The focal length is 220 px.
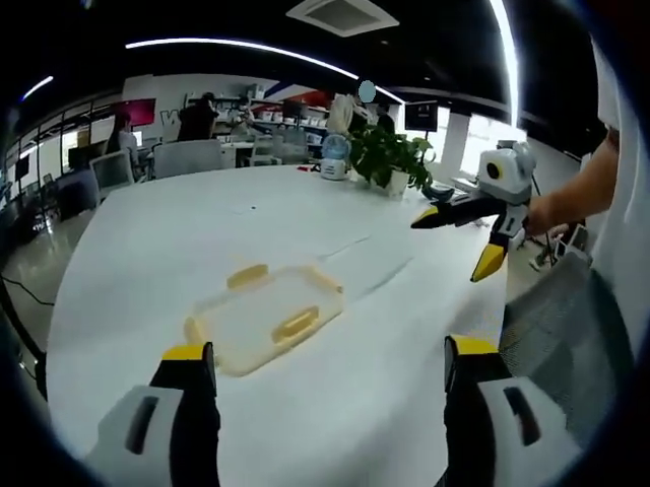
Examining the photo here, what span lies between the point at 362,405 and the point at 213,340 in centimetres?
16.5

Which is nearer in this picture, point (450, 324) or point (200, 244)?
point (450, 324)

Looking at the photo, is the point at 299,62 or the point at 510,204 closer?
the point at 510,204

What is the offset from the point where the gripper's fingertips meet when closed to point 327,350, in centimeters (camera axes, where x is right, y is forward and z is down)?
(0.0, 8.5, 6.3)

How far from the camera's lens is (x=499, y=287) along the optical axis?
0.354 metres

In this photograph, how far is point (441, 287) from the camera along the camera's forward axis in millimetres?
335

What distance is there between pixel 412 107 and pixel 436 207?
7.990 ft

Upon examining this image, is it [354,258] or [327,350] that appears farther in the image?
[354,258]

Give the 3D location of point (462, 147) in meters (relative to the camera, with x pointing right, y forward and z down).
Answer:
(3.549, 4.536, -2.561)

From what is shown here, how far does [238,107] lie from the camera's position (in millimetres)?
3766

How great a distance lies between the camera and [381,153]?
0.741 metres

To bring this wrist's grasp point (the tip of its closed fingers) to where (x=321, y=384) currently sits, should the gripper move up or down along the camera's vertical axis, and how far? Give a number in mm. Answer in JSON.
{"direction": "down", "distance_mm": 83}

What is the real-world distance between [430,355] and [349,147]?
90.0 cm

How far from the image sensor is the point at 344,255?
38.9cm

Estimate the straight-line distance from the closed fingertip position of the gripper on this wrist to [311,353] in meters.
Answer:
0.103

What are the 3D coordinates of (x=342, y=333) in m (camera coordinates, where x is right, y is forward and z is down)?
(0.015, 0.234, 0.104)

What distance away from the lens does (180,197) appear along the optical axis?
55.2 cm

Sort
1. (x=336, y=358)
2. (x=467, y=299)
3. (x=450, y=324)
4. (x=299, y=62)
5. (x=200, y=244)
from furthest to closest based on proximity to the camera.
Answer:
(x=299, y=62) > (x=200, y=244) > (x=467, y=299) > (x=450, y=324) > (x=336, y=358)

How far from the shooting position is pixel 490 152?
0.688ft

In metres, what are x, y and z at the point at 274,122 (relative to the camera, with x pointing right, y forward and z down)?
(-1.296, 4.378, -2.852)

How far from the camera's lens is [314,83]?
4382 millimetres

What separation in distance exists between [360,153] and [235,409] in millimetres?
841

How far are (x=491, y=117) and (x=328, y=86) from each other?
4.453 metres

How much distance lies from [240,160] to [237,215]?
103.22 inches

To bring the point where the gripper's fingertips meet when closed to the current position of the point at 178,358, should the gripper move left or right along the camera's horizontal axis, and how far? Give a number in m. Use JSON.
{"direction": "left", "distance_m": 0.068}

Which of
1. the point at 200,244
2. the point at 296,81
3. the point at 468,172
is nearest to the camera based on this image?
the point at 200,244

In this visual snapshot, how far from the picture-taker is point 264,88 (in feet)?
12.832
